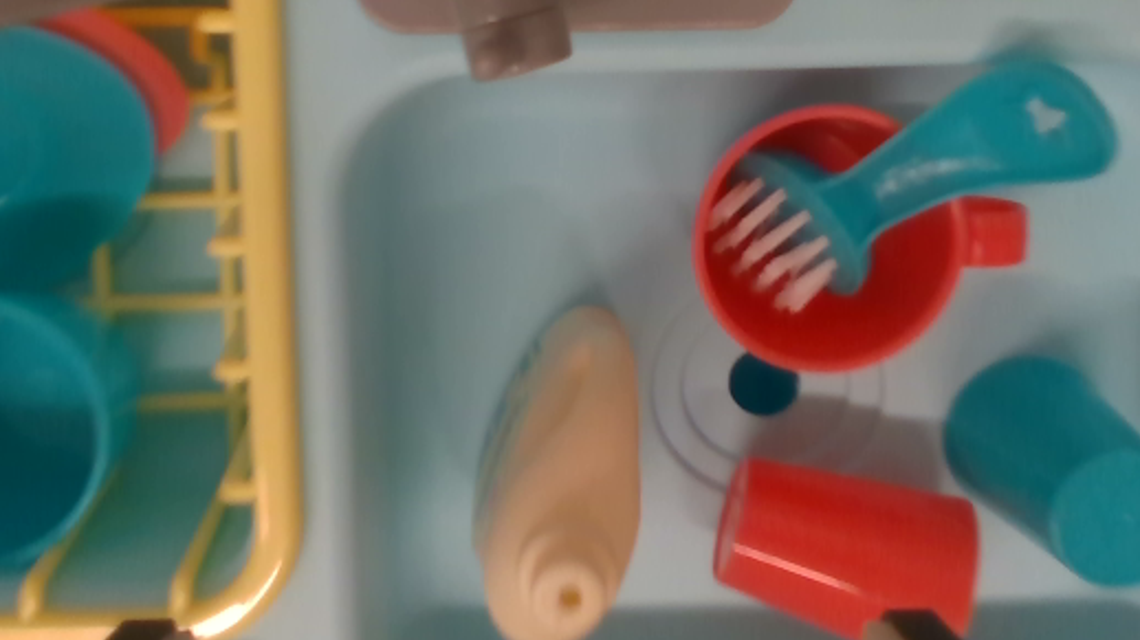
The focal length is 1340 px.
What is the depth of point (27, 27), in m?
0.261
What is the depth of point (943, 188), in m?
0.281
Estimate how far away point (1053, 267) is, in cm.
33.1
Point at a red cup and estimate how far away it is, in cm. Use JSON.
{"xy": [835, 550], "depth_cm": 31.1}
